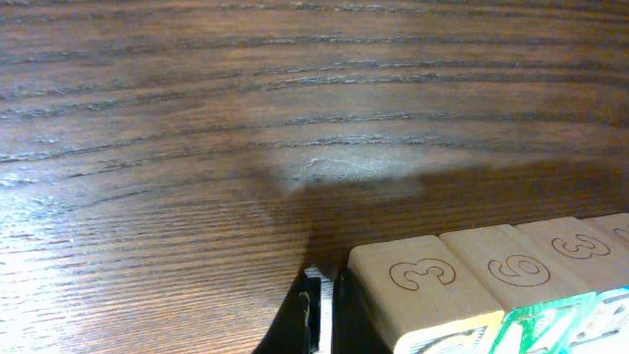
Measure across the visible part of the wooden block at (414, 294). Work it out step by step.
Actual span ≈ 3.1 cm
Endpoints: (366, 295), (489, 294)
Span in pixels = sqrt((489 - 366)^2 + (295 - 294)^2) = 123 px
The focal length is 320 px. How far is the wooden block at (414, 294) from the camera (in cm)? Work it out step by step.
Distance = focal length * actual span / span in pixels = 320 * 3.1 / 123 = 8.1 cm
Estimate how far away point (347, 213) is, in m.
0.089
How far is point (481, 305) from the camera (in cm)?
7.8
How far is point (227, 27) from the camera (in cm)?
6.0
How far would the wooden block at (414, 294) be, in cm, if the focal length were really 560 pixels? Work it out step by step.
Distance = focal length * actual span / span in pixels = 560 * 3.1 / 123 = 14.1 cm
